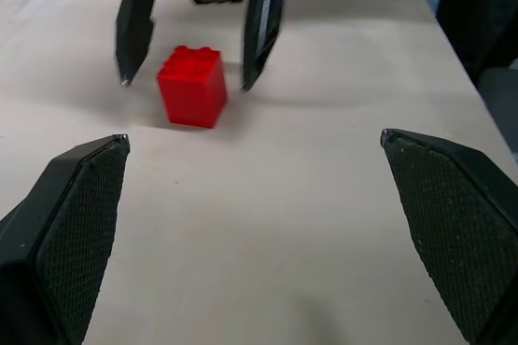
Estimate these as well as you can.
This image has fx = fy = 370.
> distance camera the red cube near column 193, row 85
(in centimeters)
Close to 20.9cm.
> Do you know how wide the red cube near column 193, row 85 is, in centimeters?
4.3cm, roughly.
